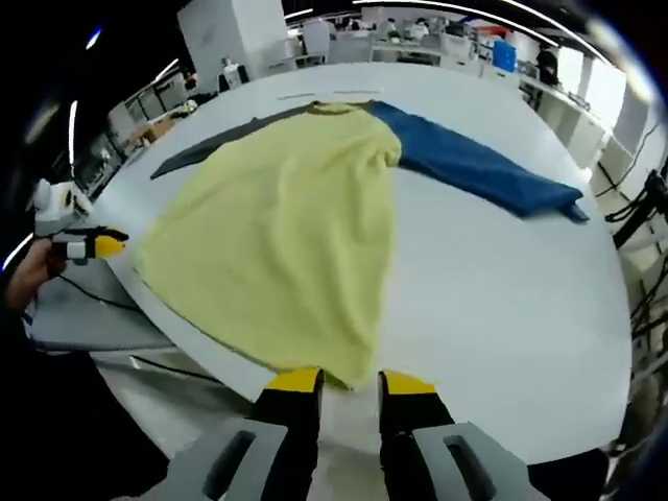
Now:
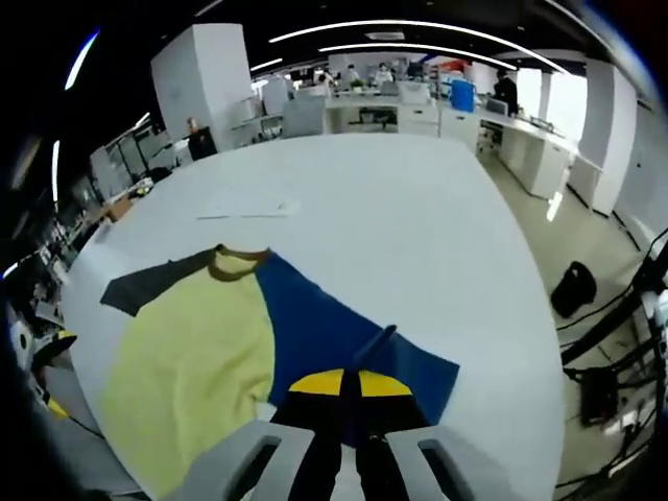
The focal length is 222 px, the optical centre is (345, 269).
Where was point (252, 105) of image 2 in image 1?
[290, 46]
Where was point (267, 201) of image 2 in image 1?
[351, 86]
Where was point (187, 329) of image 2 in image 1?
[292, 140]
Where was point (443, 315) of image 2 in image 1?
[516, 149]
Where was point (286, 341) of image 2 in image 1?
[408, 136]
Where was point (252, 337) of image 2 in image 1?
[376, 131]
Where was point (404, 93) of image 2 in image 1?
[447, 45]
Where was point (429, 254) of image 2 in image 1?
[496, 123]
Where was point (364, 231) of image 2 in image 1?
[445, 104]
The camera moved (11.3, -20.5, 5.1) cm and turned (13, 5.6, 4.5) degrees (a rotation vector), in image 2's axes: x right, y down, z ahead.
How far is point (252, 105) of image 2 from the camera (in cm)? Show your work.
Same point in image 1: (290, 46)
Lens distortion: too large to triangulate
Depth by eye ~ 187.7 cm
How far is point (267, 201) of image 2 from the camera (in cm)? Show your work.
Same point in image 1: (351, 86)
Lens distortion: too large to triangulate
Depth by eye ~ 46.8 cm
